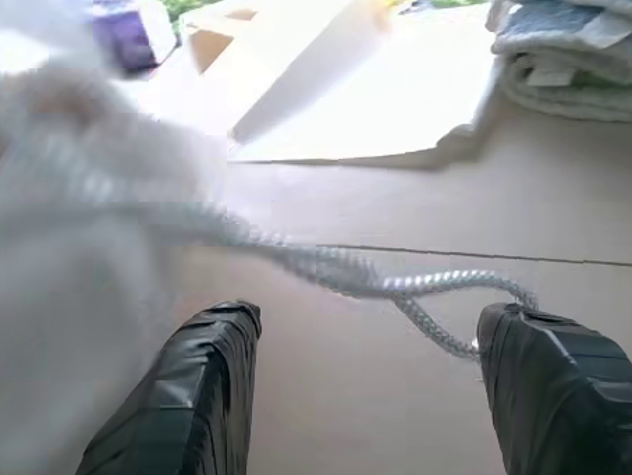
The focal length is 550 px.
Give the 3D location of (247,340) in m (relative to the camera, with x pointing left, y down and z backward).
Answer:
(0.011, 0.017, -0.090)

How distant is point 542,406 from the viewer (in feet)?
0.235

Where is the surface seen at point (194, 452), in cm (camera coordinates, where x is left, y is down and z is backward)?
(1.3, 2.3, -5.8)

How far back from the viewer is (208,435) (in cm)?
6.1

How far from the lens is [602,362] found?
69mm

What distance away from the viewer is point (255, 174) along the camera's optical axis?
34.1cm

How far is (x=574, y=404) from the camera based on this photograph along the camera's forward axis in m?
0.064

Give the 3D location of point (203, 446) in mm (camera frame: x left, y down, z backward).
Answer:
(12, 23, -60)

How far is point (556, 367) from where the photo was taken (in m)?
0.071

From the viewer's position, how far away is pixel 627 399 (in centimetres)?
6.2

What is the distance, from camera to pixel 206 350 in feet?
0.240

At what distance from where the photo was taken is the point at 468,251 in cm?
22.8
